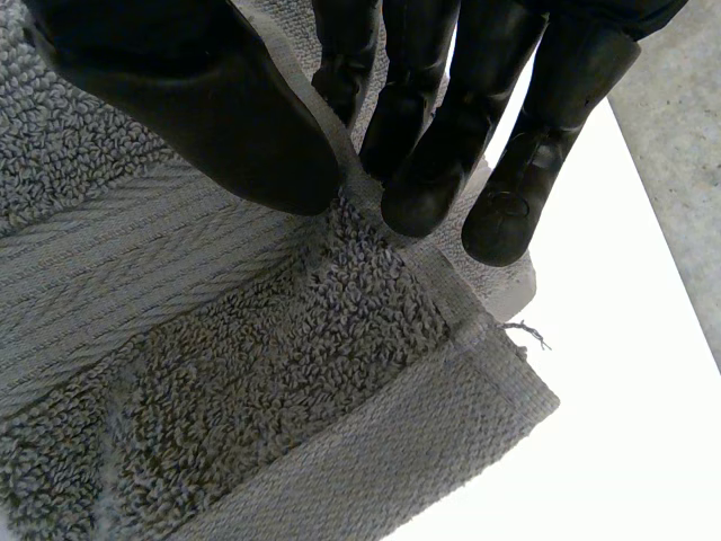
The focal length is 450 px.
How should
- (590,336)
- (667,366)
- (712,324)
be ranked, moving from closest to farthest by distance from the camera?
(590,336) → (667,366) → (712,324)

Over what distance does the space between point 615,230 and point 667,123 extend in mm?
199

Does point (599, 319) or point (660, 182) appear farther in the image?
point (660, 182)

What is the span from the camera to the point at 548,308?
1.014 feet

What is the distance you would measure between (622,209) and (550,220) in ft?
0.585

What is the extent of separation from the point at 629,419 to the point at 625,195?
26.4cm

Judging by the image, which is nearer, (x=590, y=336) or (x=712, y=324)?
(x=590, y=336)

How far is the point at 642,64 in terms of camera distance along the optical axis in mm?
538

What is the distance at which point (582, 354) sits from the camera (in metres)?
0.321

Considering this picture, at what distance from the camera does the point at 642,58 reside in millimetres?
537

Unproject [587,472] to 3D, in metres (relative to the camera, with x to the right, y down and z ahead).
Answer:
(0.148, 0.132, 0.282)

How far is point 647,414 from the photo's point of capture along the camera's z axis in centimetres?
36.4

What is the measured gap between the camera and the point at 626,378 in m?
0.358

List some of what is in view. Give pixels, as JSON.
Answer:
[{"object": "towel", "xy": [227, 373]}]

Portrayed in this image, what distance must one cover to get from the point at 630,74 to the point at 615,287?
0.320m

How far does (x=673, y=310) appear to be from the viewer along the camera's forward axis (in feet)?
1.576

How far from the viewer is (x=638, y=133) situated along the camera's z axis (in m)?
0.550

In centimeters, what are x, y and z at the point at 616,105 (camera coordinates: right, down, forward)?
(33.3, -20.7, 56.3)
